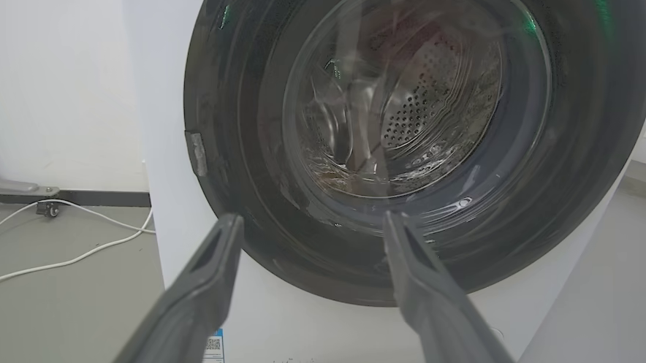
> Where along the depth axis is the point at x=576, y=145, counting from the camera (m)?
0.41 m
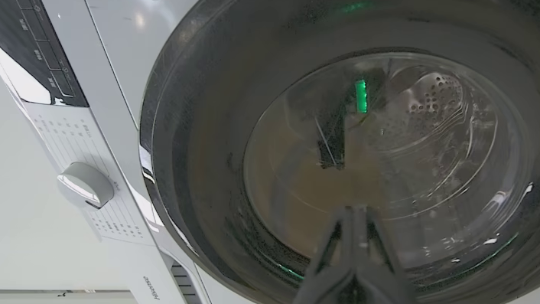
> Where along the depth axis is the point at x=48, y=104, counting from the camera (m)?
0.46 m
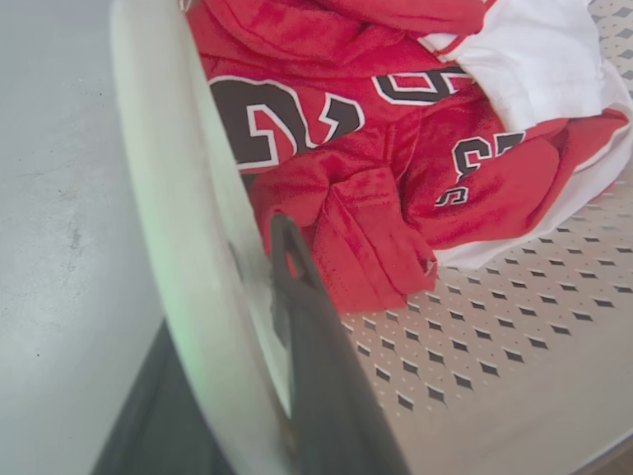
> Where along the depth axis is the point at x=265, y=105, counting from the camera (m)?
0.20 m
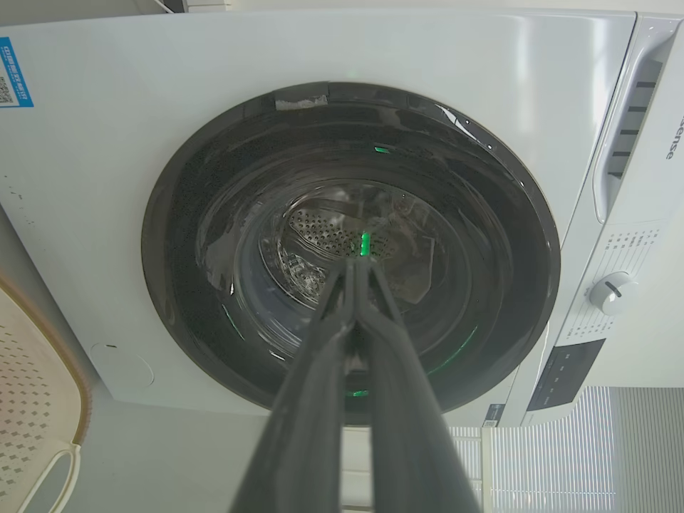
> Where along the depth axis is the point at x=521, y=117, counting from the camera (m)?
0.33 m
